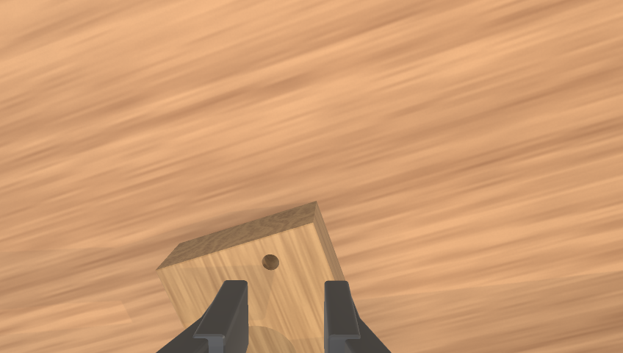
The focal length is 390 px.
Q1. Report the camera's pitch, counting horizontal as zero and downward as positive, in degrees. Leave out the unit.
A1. 74

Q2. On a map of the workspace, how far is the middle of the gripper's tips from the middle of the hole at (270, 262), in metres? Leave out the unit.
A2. 0.013

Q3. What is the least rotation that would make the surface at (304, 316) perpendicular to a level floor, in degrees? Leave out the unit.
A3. 90

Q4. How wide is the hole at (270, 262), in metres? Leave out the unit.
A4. 0.008

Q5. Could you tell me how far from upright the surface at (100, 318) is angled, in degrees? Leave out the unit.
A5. 90

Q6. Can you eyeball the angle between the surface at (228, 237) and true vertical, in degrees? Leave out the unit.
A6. 0

